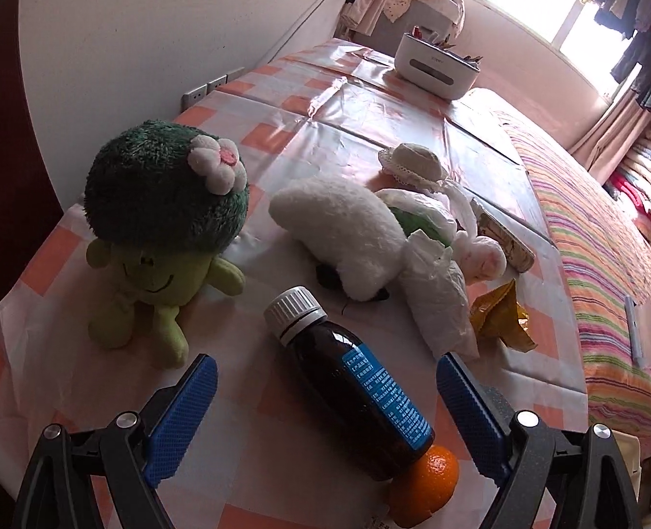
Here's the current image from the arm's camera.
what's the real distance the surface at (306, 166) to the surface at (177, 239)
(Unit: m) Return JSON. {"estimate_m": 0.193}
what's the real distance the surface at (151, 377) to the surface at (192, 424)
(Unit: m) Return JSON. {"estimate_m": 0.079}
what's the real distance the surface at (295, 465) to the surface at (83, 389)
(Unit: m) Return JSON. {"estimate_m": 0.132}
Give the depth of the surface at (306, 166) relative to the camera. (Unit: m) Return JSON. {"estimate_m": 0.288}
